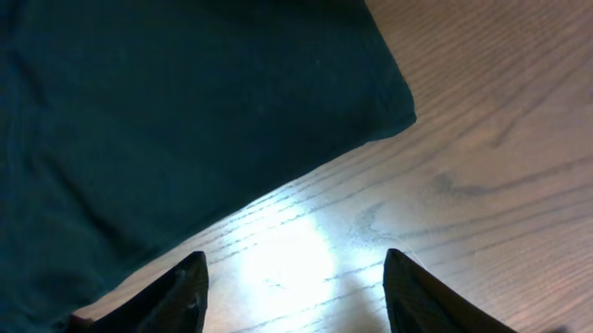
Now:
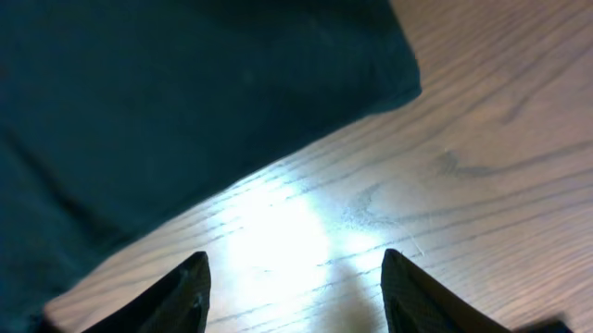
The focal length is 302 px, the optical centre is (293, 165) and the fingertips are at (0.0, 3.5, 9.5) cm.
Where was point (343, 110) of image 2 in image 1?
[346, 136]
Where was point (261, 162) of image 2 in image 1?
[273, 184]
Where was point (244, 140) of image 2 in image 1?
[257, 164]
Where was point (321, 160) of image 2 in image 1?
[327, 181]
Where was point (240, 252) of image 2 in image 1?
[254, 267]
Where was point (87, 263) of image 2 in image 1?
[114, 277]
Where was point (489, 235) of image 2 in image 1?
[487, 250]
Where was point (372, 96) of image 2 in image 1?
[372, 124]
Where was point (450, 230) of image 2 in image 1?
[450, 246]
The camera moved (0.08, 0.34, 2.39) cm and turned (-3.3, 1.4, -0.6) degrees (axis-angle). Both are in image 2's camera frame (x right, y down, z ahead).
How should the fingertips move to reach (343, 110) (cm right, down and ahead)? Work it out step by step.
Match in image 1: (346, 136)
Lens distortion: small
Without the rotation = (346, 136) rotated by (3.3, -1.4, 0.6) degrees = (339, 119)
Disparity in y = 119 - 110 = 9 px, too small to triangulate
Depth: about 21.0 cm
Right of the camera = (x - centre x) * depth / focal length = (343 - 293) * 21.0 / 302 = 3.5 cm
Down from the camera = (y - centre y) * depth / focal length = (110 - 165) * 21.0 / 302 = -3.8 cm
From the fingertips = (right, down, depth) - fingertips = (3.5, -3.8, 21.0) - (0.0, 3.5, 9.5) = (3.5, -7.3, 11.5) cm
Between the fingers? no
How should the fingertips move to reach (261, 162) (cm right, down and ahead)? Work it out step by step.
Match in image 1: (273, 184)
Lens distortion: small
Without the rotation = (273, 184) rotated by (3.3, -1.4, 0.6) degrees = (266, 166)
Disparity in x = 266 - 261 = 5 px, too small to triangulate
Depth: about 22.2 cm
Right of the camera = (x - centre x) * depth / focal length = (261 - 293) * 22.2 / 302 = -2.4 cm
Down from the camera = (y - centre y) * depth / focal length = (162 - 165) * 22.2 / 302 = -0.2 cm
From the fingertips = (right, down, depth) - fingertips = (-2.4, -0.2, 22.2) - (0.0, 3.5, 9.5) = (-2.4, -3.7, 12.7) cm
Between the fingers? no
